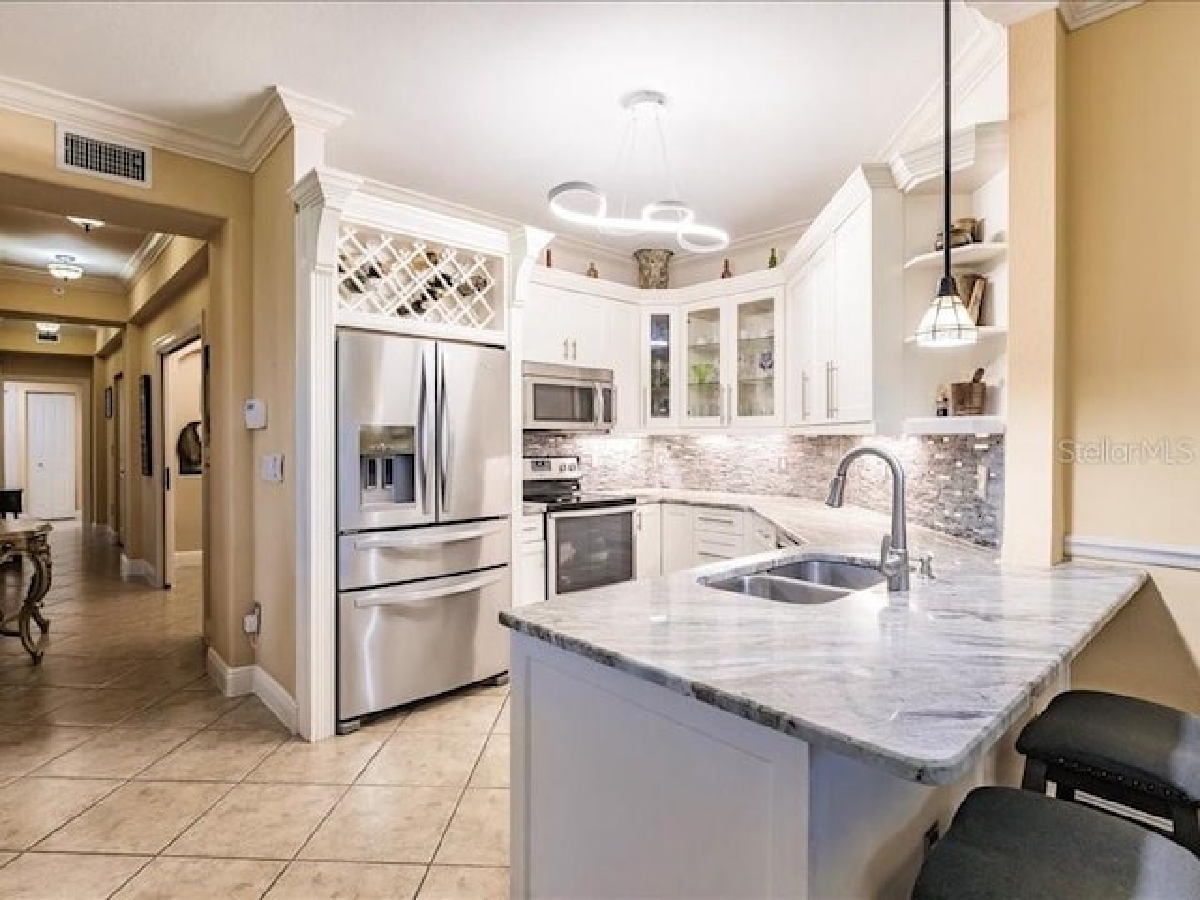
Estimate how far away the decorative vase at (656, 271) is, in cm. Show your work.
Opposite edges: (632, 254), (674, 254)
True span ≈ 31.3 cm
Apparent span = 674 - 632 = 42 px
Focal length ≈ 650 px
Depth = focal length × true span / apparent span = 650 × 31.3 / 42 = 484.4 cm
